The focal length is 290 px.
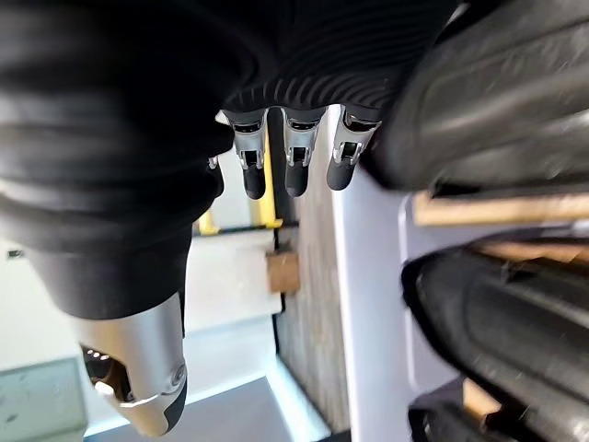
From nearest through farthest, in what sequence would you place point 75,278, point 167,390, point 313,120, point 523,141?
point 75,278, point 167,390, point 313,120, point 523,141

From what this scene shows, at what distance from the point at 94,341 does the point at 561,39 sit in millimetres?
325

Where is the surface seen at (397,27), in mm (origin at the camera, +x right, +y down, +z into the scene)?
(24, -44, 61)

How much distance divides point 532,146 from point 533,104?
32 mm

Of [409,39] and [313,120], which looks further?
[313,120]

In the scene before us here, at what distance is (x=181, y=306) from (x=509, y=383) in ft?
1.177

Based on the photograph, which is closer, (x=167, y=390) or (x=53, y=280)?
(x=53, y=280)

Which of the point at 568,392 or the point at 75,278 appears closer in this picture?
the point at 75,278

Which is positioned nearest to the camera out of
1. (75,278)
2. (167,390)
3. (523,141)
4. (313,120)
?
(75,278)

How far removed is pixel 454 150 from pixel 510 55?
0.279 ft

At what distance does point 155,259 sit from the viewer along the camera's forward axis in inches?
2.55

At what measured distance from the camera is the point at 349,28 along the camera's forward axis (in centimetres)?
5.9

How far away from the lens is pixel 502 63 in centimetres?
24.0

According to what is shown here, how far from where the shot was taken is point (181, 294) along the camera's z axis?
0.077m

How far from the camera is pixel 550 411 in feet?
0.854

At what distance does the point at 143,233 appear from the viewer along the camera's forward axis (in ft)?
0.191

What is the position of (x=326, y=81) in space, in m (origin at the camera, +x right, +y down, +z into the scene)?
(0.012, -0.040, 0.075)

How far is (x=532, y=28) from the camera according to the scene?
0.711ft

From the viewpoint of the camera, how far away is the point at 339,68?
71 mm

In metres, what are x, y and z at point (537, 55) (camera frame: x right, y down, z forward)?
(0.194, -0.136, 0.217)

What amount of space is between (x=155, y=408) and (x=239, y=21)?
0.095 meters

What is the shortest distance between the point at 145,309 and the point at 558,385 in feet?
1.155

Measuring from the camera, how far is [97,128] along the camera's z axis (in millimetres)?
46
